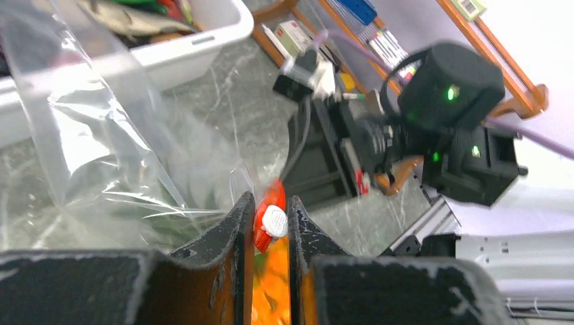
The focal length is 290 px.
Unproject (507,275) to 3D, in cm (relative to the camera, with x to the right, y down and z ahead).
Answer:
(31.2, 15.7, 40.8)

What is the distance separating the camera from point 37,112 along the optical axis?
0.914ft

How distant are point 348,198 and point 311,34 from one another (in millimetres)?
528

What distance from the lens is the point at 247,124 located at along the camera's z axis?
0.54 m

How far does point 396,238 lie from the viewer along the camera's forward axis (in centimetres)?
62.0

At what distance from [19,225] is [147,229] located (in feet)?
0.45

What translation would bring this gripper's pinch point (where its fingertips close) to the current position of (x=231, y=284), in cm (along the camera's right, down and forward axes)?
(-0.7, 1.1, -8.1)

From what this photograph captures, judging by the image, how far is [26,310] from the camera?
0.03m

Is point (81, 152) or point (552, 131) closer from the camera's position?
point (81, 152)

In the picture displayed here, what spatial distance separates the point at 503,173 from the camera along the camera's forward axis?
26.7 centimetres

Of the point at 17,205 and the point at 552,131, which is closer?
the point at 17,205

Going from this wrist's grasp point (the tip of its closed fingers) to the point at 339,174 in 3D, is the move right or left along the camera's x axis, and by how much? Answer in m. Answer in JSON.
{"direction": "right", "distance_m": 0.052}

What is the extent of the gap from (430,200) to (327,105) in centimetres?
59.0

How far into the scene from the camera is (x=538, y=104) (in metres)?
0.48

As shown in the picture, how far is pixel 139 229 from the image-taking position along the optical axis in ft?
1.13

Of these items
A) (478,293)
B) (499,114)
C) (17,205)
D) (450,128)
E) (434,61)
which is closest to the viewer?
(478,293)

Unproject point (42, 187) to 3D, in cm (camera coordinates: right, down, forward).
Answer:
(-29.3, 2.8, 34.8)

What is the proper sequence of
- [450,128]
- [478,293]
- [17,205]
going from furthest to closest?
[17,205] > [450,128] > [478,293]

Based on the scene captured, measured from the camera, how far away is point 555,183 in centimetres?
26.9

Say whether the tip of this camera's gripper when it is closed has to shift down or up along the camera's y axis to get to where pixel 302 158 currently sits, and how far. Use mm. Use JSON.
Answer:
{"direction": "up", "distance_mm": 23}

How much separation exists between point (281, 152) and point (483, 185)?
343mm

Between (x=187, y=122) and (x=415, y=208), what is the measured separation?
1.790 ft

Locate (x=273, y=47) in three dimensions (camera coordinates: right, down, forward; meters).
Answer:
(-0.027, -0.251, 0.623)

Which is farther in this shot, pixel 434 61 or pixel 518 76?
pixel 518 76

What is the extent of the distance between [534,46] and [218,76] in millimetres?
590

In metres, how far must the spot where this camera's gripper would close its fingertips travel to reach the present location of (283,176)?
0.10

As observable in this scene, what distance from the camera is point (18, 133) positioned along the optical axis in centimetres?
33.1
